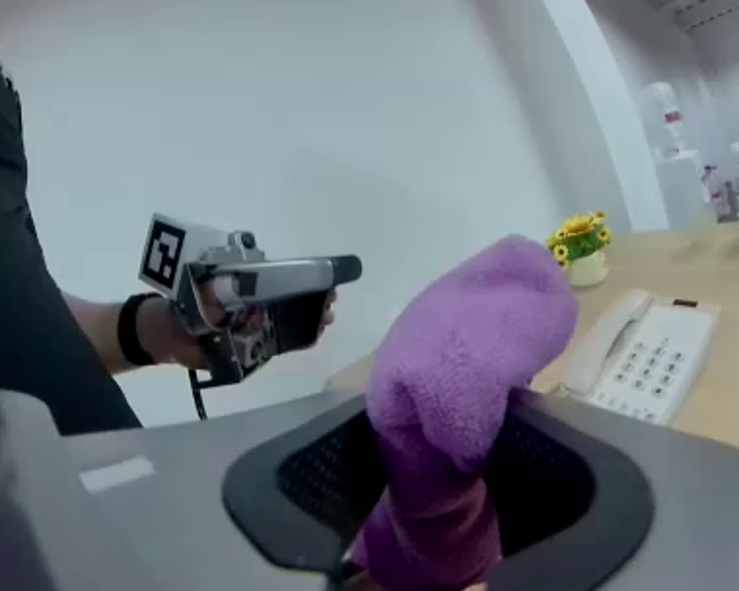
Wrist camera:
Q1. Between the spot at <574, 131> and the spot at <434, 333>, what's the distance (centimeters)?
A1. About 144.6 cm

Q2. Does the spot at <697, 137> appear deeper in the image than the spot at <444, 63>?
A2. Yes

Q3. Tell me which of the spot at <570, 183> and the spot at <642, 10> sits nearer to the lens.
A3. The spot at <570, 183>

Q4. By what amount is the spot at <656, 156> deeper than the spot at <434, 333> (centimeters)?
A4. About 102.1 cm

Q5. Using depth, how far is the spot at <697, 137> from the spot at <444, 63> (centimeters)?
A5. About 390.0 cm

